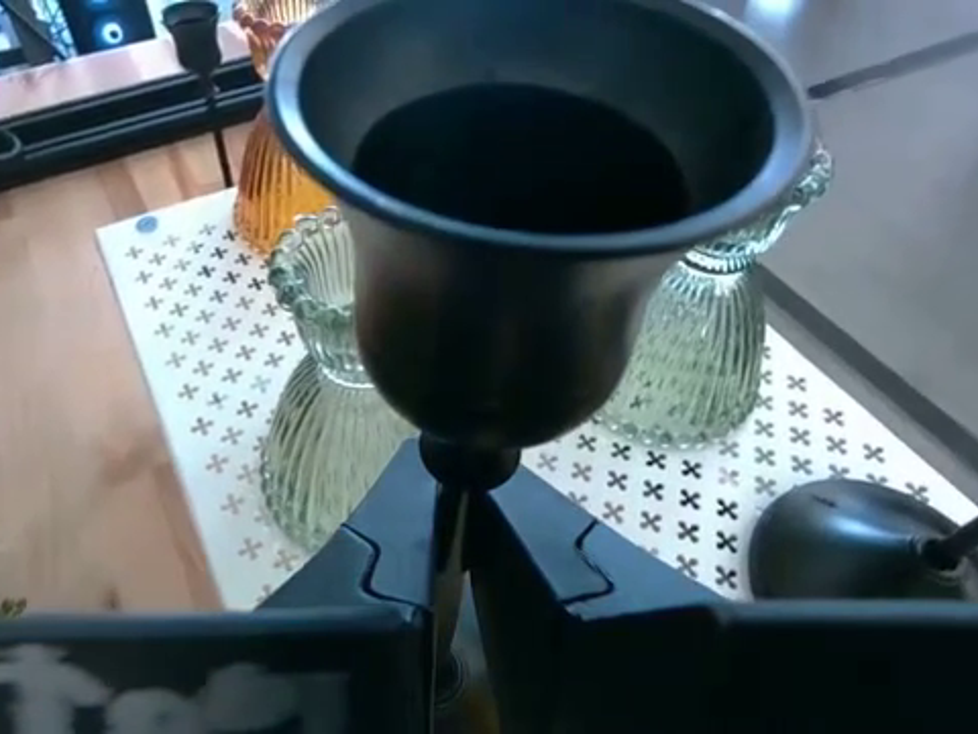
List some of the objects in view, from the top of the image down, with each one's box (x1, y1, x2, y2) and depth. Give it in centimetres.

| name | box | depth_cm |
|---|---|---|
| amber glass vase | [234, 0, 332, 255] | 26.0 |
| green glass vase | [595, 143, 831, 449] | 20.3 |

